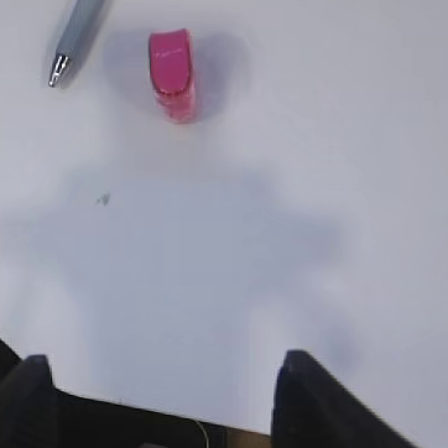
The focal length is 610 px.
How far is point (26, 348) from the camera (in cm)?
30.4
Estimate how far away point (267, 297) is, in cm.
29.0
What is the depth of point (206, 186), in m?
0.298
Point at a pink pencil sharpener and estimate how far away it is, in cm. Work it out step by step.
Pixel: (170, 48)
Endpoints: (168, 32), (175, 121)
Apparent size = √((175 - 168)² + (121 - 32)²) = 89 px
Physical size ≈ 4.0 cm
Depth = focal length × physical size / apparent size = 610 × 4.0 / 89 = 27.4 cm
